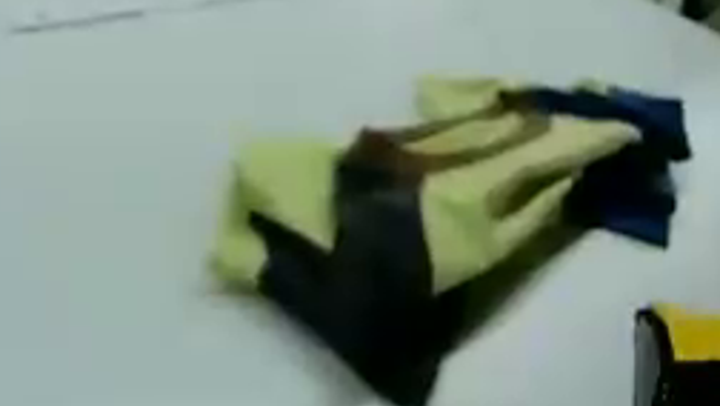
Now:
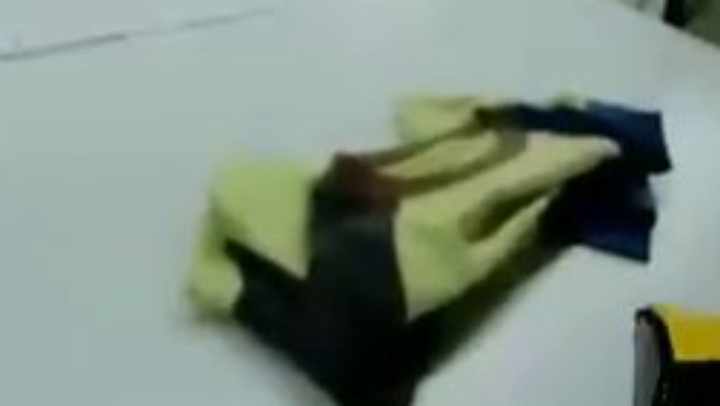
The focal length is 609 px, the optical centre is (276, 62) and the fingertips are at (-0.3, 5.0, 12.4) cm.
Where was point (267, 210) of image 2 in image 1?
[291, 182]
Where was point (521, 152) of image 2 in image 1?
[544, 134]
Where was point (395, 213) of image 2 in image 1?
[421, 187]
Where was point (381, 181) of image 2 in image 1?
[405, 157]
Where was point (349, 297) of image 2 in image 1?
[375, 269]
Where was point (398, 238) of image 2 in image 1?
[425, 212]
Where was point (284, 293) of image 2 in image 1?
[309, 265]
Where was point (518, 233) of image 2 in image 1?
[543, 211]
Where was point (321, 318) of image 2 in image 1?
[346, 291]
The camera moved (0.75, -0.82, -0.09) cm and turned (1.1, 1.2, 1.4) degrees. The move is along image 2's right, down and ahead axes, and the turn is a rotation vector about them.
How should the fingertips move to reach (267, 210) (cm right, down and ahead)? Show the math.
Match in image 1: (291, 182)
Lens distortion: small
Without the rotation = (291, 182) rotated by (-1.1, -1.2, -1.4) degrees = (281, 194)
Shift in y = 194 - 210 = -16 px
Pixels from centre = 194 - 62 = 132 px
Depth = (focal length * move down - pixels from centre * move ahead) / shift = (609 * (-0.82) - 132 * (-0.09)) / (-16) = (-499.38 - (-11.88)) / (-16) = -487.5 / (-16) = 30.5 cm
Right of the camera = (x - centre x) * depth / focal length = (267 - 276) * 30.5 / 609 = -0.5 cm
Down from the camera = (y - centre y) * depth / focal length = (210 - 62) * 30.5 / 609 = 7.4 cm
Offset = (right, down, depth) - fingertips = (-0.5, 7.4, 30.5) - (-0.3, 5.0, 12.4) = (-0.2, 2.4, 18.1) cm
Between the fingers? no
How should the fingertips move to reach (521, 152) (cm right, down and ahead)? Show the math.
Match in image 1: (544, 134)
Lens distortion: too large to triangulate
Depth ≈ 32.7 cm
Right of the camera ≈ 14.0 cm
Down from the camera ≈ 5.2 cm
Offset = (right, down, depth) - fingertips = (14.0, 5.2, 32.7) - (-0.3, 5.0, 12.4) = (14.3, 0.2, 20.3) cm
Between the fingers? no
